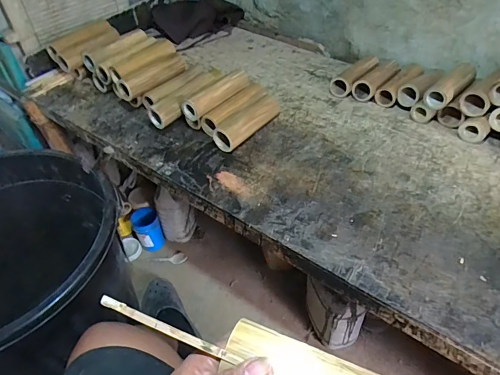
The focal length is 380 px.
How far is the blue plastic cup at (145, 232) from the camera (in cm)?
128.8
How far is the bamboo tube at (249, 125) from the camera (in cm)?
86.0
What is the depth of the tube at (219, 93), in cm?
86.6
